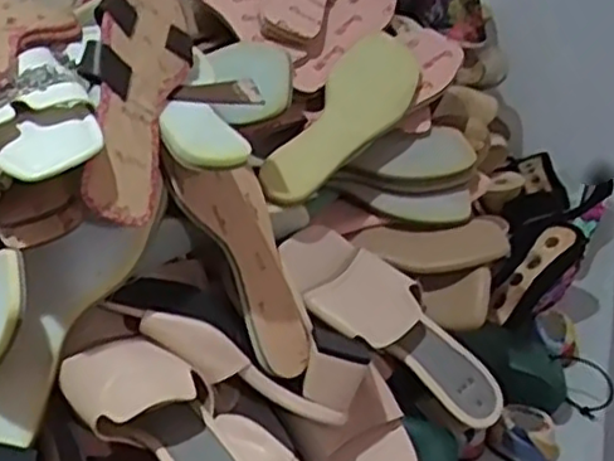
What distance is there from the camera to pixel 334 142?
74.3cm

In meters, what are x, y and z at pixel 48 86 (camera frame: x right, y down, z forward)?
(-0.182, -0.101, 0.558)

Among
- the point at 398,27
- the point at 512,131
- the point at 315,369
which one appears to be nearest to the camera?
the point at 315,369

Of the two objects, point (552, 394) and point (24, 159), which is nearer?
point (24, 159)

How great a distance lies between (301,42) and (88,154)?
1.007ft

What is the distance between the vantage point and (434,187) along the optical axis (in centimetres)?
75.1

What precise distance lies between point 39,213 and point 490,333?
46.7 centimetres

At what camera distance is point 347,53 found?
31.17 inches

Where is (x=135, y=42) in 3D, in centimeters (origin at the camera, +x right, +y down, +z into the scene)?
(-13.1, -14.4, 61.0)

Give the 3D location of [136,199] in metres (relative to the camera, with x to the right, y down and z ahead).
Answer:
(-0.121, -0.022, 0.565)

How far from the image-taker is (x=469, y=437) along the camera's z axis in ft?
2.465

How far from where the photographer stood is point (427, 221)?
2.483 feet

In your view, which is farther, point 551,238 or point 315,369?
point 551,238

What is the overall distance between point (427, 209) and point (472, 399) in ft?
0.585

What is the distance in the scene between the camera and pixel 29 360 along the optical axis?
578 mm

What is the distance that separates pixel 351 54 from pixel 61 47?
0.915ft

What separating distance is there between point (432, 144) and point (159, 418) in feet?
1.203

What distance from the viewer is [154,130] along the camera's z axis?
59.1cm

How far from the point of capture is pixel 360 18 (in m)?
0.839

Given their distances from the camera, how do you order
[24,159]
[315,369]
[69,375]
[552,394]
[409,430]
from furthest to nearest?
1. [552,394]
2. [409,430]
3. [315,369]
4. [69,375]
5. [24,159]

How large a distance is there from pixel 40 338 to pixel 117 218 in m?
0.110

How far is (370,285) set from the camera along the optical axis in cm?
71.2
